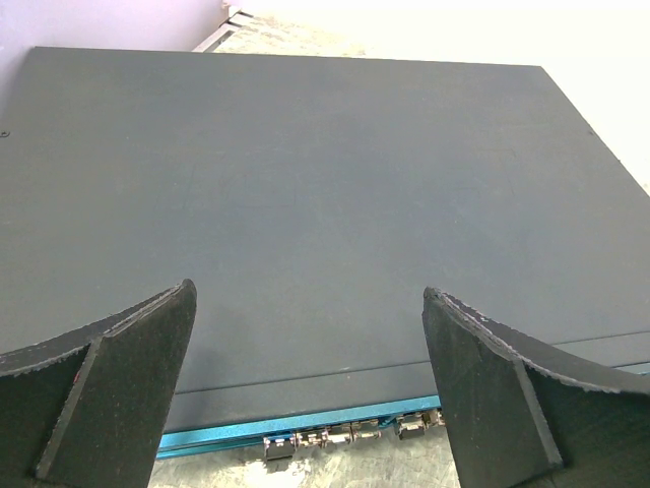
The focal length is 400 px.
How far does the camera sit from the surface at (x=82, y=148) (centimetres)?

About 24.8 centimeters.

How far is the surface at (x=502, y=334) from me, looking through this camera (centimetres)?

About 9.7 centimeters.

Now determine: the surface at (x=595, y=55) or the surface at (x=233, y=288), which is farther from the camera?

The surface at (x=595, y=55).

